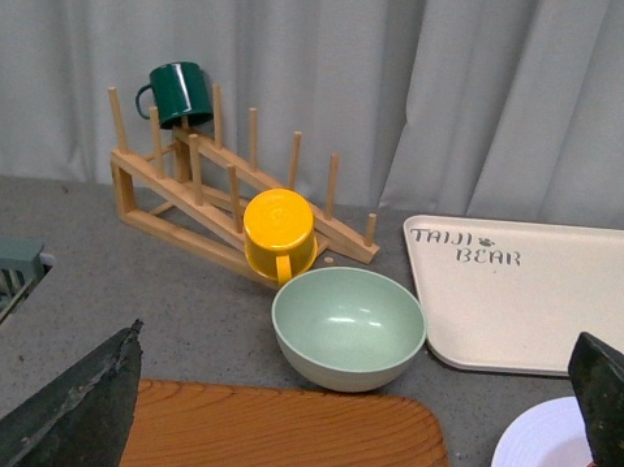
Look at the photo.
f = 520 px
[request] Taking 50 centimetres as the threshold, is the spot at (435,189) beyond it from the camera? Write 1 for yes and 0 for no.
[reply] 1
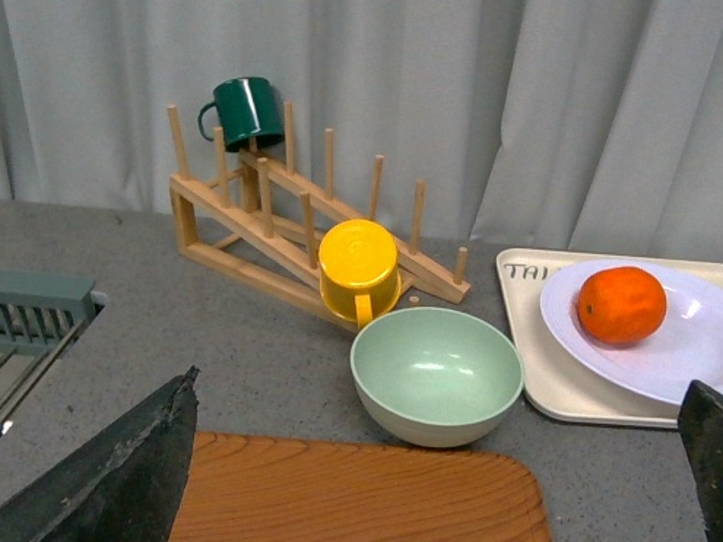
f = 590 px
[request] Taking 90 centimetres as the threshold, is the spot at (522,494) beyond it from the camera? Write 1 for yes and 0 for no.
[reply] 0
